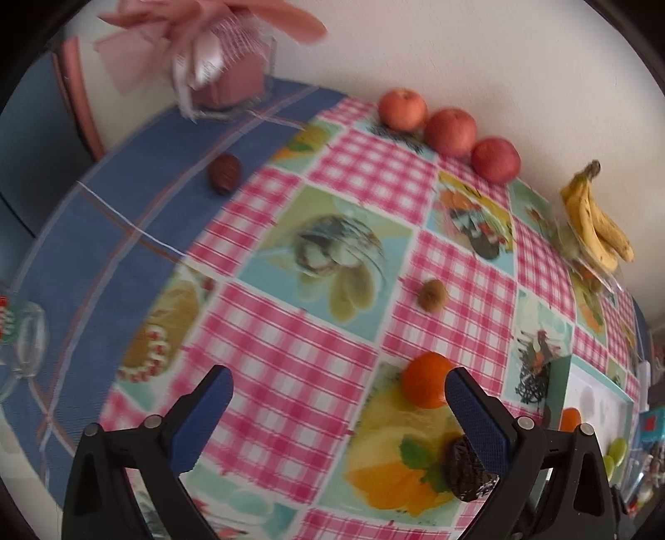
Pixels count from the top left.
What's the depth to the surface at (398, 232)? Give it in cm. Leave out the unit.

22.4

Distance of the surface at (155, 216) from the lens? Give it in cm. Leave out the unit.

19.5

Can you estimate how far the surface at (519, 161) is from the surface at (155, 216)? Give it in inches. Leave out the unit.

18.1

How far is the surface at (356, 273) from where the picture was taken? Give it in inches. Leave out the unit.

7.9

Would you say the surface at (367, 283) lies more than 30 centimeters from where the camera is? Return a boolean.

false

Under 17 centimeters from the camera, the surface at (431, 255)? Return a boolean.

false

